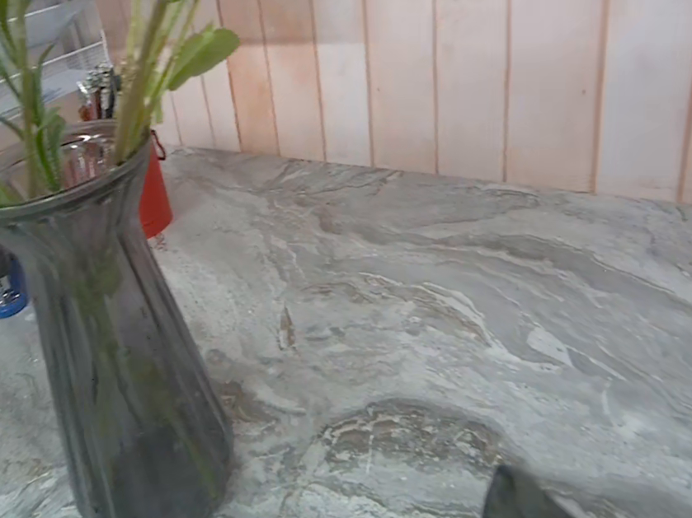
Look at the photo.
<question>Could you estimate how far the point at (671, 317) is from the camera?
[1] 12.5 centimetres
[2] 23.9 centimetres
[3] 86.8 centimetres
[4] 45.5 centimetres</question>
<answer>4</answer>
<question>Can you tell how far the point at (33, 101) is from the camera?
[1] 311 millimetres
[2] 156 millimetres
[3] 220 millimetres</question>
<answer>3</answer>
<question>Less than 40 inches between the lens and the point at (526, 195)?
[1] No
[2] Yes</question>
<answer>2</answer>
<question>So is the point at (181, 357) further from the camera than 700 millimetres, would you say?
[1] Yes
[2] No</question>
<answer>2</answer>
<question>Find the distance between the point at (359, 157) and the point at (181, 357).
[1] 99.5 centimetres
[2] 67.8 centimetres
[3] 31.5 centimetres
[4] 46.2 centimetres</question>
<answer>4</answer>
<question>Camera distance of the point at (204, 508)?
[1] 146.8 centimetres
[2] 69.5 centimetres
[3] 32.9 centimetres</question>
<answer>3</answer>
